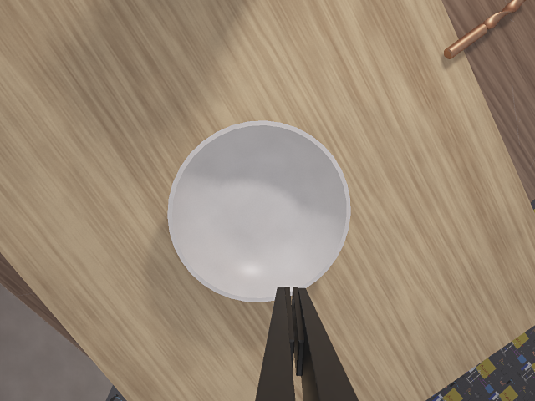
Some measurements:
sideways alignment to the drill bit: 15 cm to the right.
shift to point the gripper at pixel [81, 41]: 14 cm to the left; 11 cm up.
pixel [419, 347] lateral offset from the gripper axis: 13 cm to the right.
the bowl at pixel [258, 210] horizontal side vs hand: Left.
shift to point the gripper at pixel [47, 71]: 16 cm to the left; 9 cm up.
Image up/down needed from the tool axis for the drill bit: Up.
